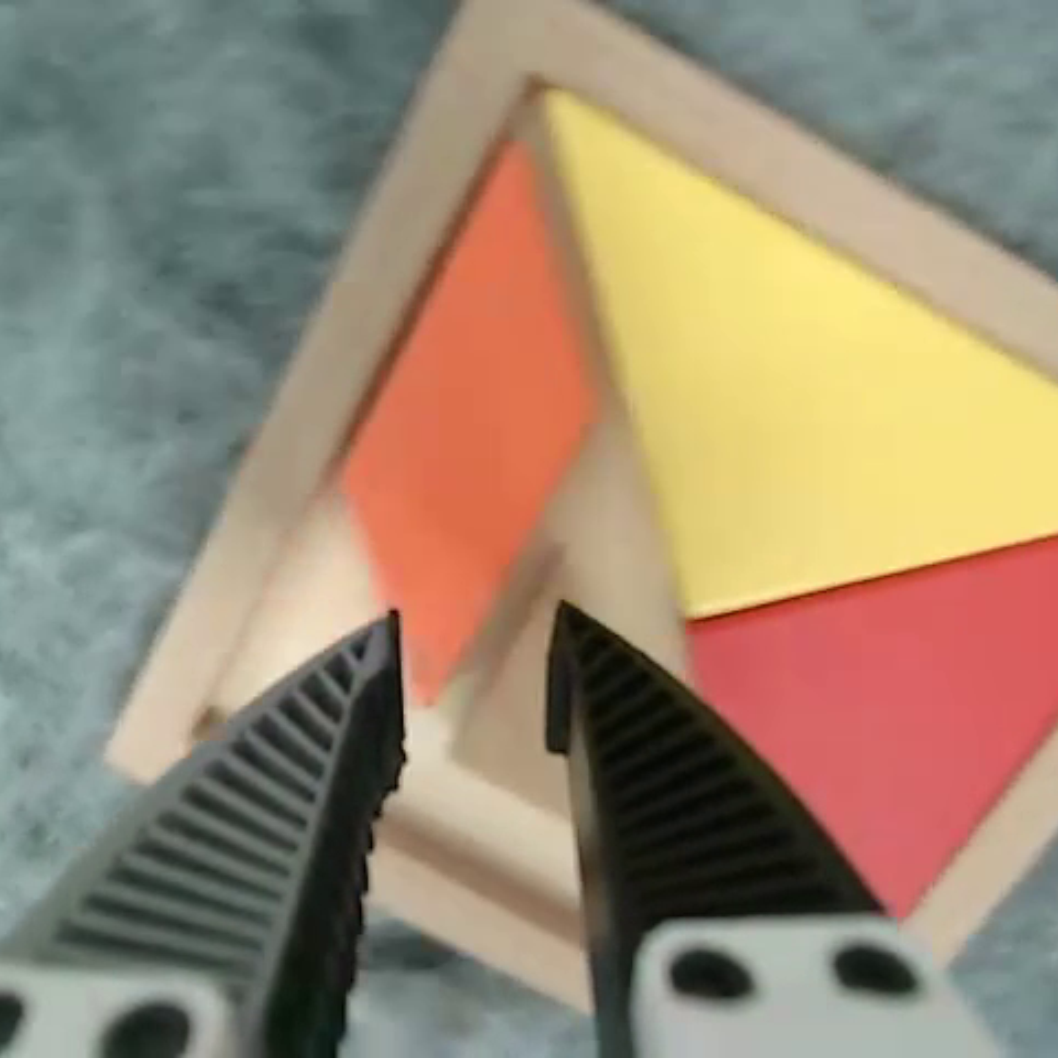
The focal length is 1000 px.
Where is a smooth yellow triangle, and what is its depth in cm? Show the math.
Position in the image: (840, 439)
Endpoints: (689, 614), (886, 282)
Size in pixels = sqrt((886 - 689)^2 + (614 - 282)^2) = 386 px
Actual size: about 4.7 cm
Distance = focal length * actual size / size in pixels = 1000 * 4.7 / 386 = 12.2 cm
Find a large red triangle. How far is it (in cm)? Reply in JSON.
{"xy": [898, 695], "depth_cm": 12.9}
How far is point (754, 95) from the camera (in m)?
0.116
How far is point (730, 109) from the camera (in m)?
0.113
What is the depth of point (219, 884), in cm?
8.3
